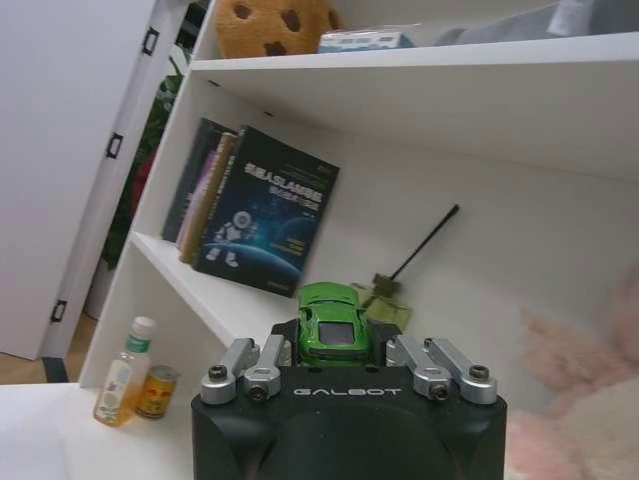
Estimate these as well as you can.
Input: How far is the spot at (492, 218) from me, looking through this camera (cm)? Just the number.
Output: 16.0
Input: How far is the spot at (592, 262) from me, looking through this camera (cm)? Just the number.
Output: 13.2
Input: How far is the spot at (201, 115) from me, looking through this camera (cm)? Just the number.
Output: 24.2
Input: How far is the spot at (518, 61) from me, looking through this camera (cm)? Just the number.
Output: 8.7
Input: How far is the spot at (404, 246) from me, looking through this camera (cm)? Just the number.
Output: 18.8
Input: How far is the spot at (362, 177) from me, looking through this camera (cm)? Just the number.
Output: 21.7
